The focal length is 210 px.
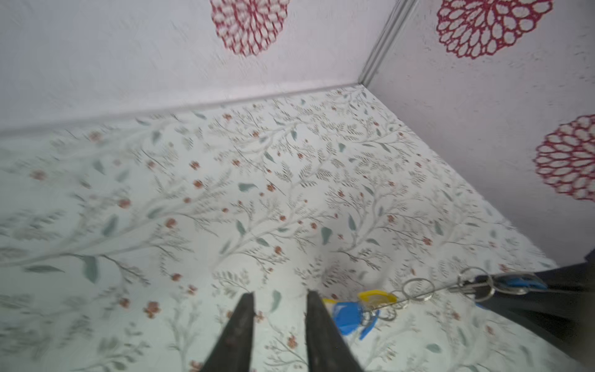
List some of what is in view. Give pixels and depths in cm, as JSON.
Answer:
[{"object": "keys", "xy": [349, 317], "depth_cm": 23.4}]

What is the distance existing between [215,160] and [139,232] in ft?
0.536

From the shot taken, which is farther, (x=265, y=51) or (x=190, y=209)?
(x=265, y=51)

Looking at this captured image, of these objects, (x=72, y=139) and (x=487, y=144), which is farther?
(x=487, y=144)

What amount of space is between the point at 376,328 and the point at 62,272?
410 millimetres

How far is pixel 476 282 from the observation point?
0.506ft

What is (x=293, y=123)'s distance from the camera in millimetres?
508

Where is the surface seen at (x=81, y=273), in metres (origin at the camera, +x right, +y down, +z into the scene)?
(-0.240, 0.102, 0.253)

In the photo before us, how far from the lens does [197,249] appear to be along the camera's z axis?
299mm

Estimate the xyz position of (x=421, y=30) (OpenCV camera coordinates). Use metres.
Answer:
(0.402, -0.406, 0.586)

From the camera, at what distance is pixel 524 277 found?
0.139 meters

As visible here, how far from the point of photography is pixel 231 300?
27.3 centimetres

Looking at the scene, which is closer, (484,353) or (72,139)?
(484,353)

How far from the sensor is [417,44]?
1.981 ft

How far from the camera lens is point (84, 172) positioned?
0.324m

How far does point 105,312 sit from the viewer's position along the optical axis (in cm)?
23.9

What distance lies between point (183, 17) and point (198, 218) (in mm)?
335

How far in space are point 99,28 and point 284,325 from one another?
1.632 feet
